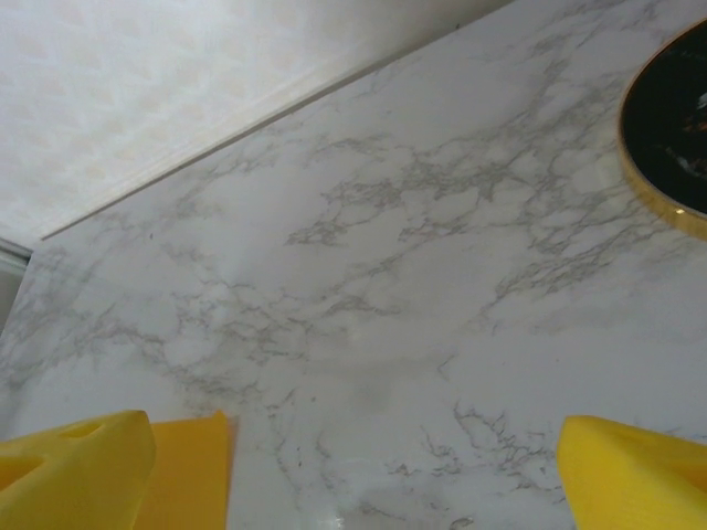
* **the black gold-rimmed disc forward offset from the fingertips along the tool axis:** 7.7 inches.
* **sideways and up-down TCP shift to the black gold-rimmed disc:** Right by 7.0 inches / up by 2.1 inches.
